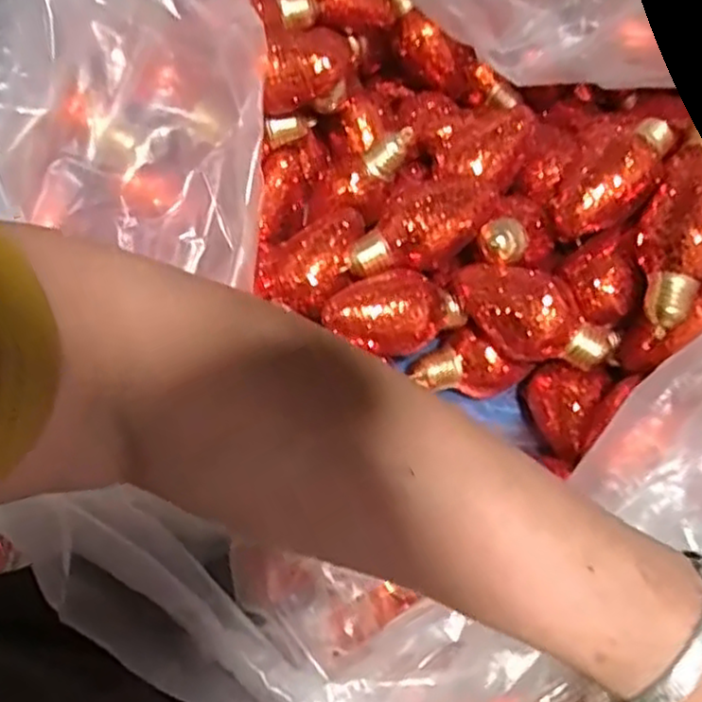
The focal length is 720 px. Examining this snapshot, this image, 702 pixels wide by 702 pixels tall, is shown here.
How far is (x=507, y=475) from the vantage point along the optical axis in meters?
0.204

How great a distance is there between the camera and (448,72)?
0.558 m

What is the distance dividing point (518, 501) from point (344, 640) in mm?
215

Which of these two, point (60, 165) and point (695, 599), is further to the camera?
point (60, 165)

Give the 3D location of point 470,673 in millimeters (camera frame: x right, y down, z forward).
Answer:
(54, 146, 327)

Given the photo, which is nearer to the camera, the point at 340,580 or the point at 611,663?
the point at 611,663

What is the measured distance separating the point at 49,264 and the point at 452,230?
0.284 metres

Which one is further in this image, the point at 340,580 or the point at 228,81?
the point at 228,81

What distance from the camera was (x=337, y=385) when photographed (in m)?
0.198

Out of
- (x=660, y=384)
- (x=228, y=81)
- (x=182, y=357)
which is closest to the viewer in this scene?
(x=182, y=357)

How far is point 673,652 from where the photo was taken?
0.642 ft

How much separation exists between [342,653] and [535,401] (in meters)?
0.194

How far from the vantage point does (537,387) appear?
0.456 meters

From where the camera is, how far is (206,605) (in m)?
0.359

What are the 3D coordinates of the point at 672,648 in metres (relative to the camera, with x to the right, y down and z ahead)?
(0.088, 0.081, 0.196)

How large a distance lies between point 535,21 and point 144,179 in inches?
10.90

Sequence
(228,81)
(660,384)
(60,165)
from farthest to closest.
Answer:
(228,81) → (60,165) → (660,384)

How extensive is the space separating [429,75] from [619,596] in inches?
17.93

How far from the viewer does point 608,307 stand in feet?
1.467

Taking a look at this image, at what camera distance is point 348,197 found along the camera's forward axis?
488mm

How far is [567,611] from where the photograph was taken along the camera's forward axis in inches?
7.87

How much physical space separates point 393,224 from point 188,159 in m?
0.126

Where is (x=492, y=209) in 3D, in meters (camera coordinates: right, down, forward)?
(0.086, -0.086, 0.439)
